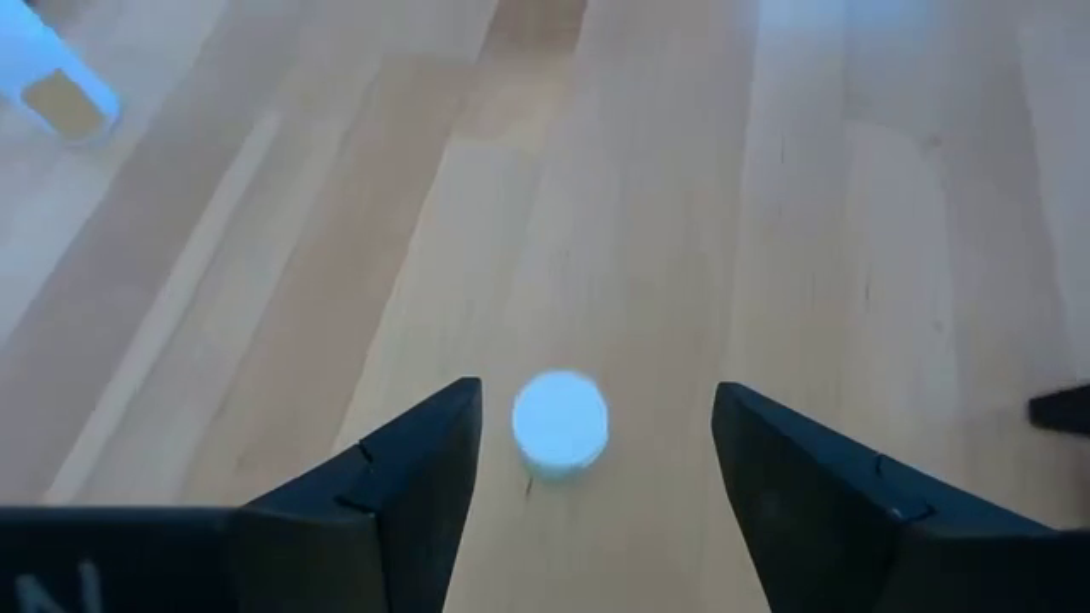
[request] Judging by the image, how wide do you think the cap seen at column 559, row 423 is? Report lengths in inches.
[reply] It measures about 1.0 inches.
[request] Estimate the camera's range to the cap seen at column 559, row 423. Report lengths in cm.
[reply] Somewhere near 15.0 centimeters.
